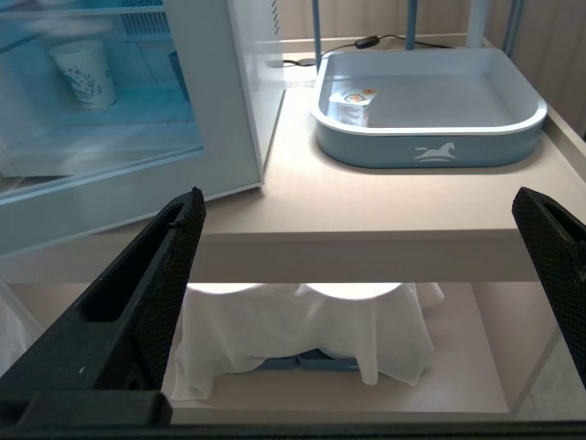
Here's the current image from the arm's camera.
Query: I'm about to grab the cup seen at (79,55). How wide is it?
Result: 6.1 cm.
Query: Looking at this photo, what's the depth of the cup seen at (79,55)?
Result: 58.0 cm.
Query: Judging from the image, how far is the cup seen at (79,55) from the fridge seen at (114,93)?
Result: 7.5 cm.
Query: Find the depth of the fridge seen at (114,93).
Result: 64.3 cm.
